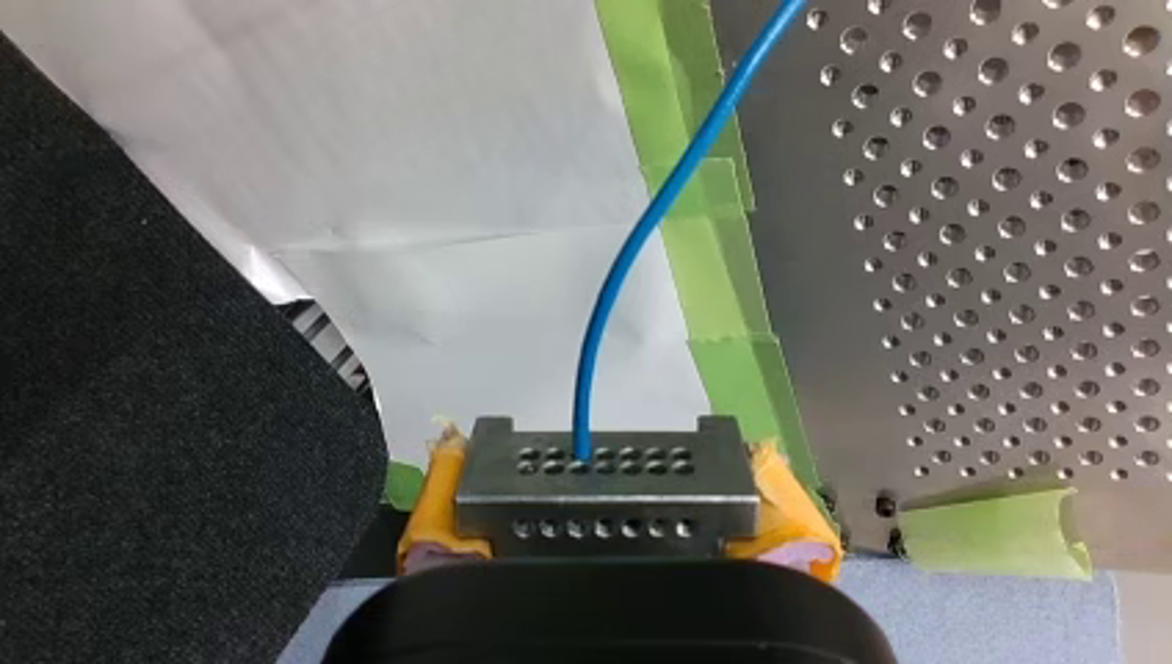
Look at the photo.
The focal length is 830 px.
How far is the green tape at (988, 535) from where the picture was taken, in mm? 394 millimetres from the camera.
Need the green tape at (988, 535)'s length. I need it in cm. Estimated 7.4 centimetres.
